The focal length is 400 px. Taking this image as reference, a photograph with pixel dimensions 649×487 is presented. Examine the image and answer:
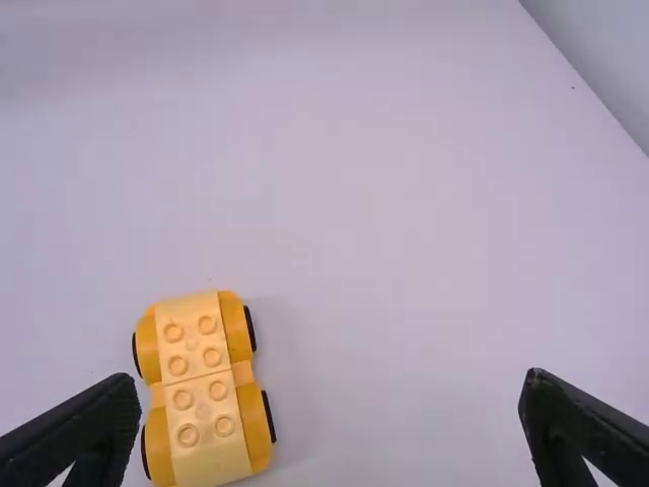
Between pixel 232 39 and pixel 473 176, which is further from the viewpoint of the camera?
pixel 232 39

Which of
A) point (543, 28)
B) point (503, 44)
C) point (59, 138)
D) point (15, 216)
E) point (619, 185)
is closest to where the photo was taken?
point (15, 216)

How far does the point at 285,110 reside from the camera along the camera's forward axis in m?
0.319

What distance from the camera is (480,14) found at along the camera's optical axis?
421 mm

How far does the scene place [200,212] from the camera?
0.878 ft

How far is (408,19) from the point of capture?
398mm

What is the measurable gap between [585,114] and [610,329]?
0.216 m

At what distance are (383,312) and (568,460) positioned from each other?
174 millimetres

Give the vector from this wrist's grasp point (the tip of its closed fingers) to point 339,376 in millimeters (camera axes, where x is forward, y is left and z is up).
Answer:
(138, -7, -40)

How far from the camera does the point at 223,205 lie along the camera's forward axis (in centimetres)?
27.2

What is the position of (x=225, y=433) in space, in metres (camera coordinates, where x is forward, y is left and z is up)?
(0.178, 0.045, -0.083)

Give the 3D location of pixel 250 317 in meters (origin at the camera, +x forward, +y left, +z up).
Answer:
(0.241, 0.045, -0.042)

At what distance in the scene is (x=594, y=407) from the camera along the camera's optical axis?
0.235 ft

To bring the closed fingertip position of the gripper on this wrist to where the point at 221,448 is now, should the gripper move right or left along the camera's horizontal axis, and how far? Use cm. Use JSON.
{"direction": "left", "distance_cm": 4.8}

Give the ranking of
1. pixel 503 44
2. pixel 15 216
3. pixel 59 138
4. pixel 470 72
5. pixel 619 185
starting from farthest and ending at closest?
pixel 503 44 → pixel 470 72 → pixel 619 185 → pixel 59 138 → pixel 15 216

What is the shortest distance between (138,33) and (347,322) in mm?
300

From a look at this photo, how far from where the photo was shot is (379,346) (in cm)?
24.4

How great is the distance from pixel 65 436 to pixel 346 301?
0.193 metres

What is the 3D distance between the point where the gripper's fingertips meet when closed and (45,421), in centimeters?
5.6

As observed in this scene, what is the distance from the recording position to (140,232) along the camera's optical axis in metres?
0.255

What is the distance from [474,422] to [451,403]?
0.64 inches

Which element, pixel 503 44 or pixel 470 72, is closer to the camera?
pixel 470 72

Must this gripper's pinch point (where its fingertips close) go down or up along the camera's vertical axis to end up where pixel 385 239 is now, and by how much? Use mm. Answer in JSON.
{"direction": "up", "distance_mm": 41}

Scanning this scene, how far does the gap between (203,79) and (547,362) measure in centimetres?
32.9

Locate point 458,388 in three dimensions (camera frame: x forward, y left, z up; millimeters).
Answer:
(240, -80, -85)

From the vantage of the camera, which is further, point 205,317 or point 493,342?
point 493,342

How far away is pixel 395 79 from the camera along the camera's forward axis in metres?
0.355
